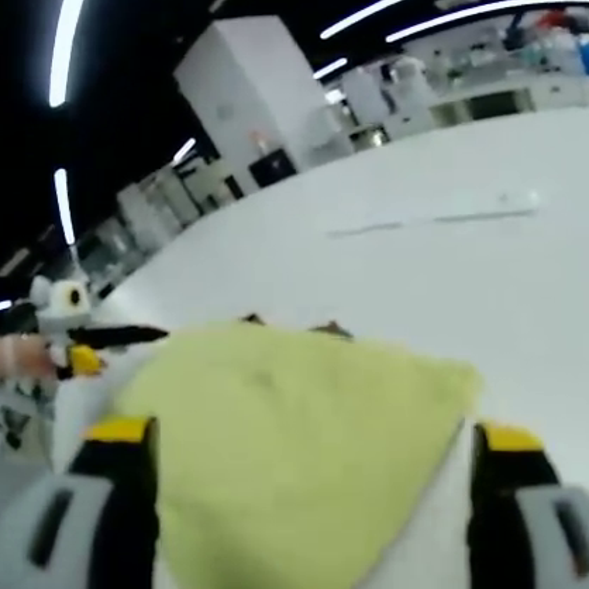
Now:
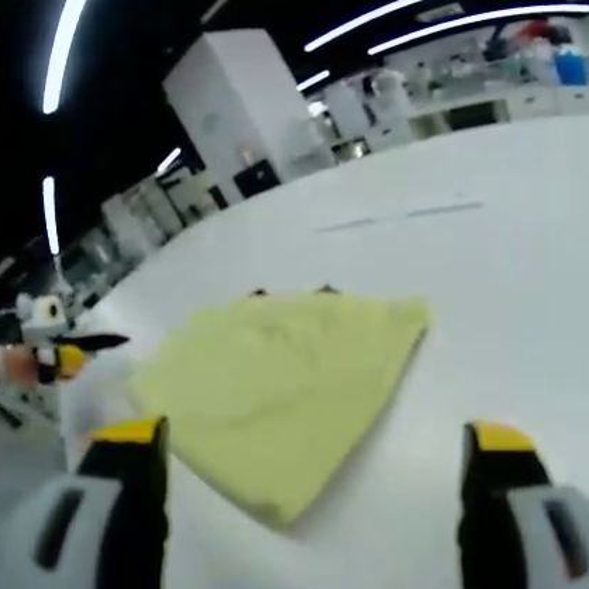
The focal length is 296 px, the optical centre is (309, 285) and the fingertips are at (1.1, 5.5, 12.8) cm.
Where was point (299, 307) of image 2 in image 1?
[301, 353]
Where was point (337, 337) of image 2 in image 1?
[353, 410]
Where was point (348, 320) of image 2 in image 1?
[366, 385]
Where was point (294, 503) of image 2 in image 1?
out of view
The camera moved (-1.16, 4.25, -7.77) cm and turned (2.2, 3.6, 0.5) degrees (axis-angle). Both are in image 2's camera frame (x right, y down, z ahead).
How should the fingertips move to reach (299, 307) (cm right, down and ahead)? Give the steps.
Match in image 1: (301, 353)
Lens distortion: small
Corrected for the turn = (301, 353) rotated by (-2.2, -3.6, -0.5) degrees = (283, 366)
Shift in y = 366 − 307 = 59 px
Pixels from centre = 366 − 285 = 81 px
Depth = (focal length × move down − pixels from centre × move ahead) ÷ shift = (296 × 4.25 − 81 × (-7.77)) ÷ 59 = (1258 − (-629.37)) ÷ 59 = 1887.37 ÷ 59 = 32.0 cm
Right of the camera = (x − centre x) × depth ÷ focal length = (299 − 309) × 32.0 ÷ 296 = -1.1 cm
Down from the camera = (y − centre y) × depth ÷ focal length = (307 − 285) × 32.0 ÷ 296 = 2.4 cm
Offset = (right, down, depth) − fingertips = (-1.1, 2.4, 32.0) − (1.1, 5.5, 12.8) = (-2.2, -3.1, 19.2) cm
If I closed now, would that point be between the fingertips? no
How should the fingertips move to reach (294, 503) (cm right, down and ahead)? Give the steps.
Match in image 1: out of view, so can't triangulate
Depth ≈ 14.3 cm
Right of the camera ≈ -0.9 cm
Down from the camera ≈ 13.2 cm
Offset = (right, down, depth) − fingertips = (-0.9, 13.2, 14.3) − (1.1, 5.5, 12.8) = (-2.0, 7.7, 1.5) cm
If I closed now, would that point be between the fingertips? no
